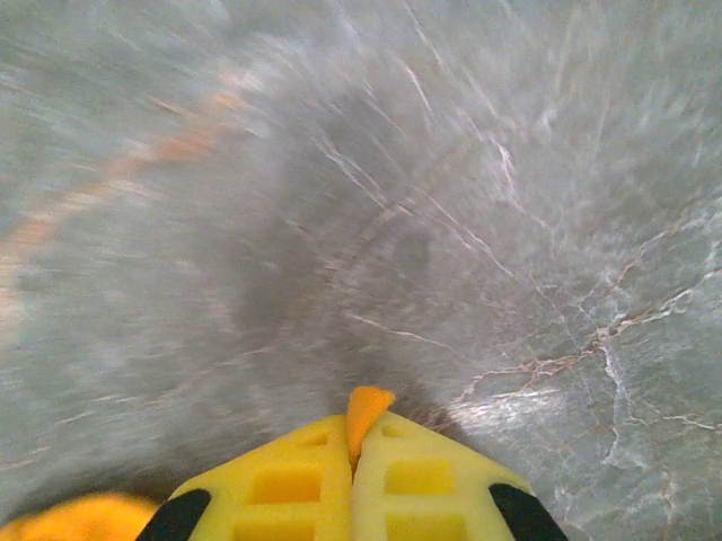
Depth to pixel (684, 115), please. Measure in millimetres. I'd estimate 105 mm.
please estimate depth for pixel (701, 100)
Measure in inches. That's 4.1 in.
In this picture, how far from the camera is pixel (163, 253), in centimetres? Close to 10.8 cm.
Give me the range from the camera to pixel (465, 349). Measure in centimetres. I'd estimate 11.9 cm.
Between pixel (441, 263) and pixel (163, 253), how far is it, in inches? Roughly 2.7 in in a straight line.
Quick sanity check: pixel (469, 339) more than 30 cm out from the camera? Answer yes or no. No.
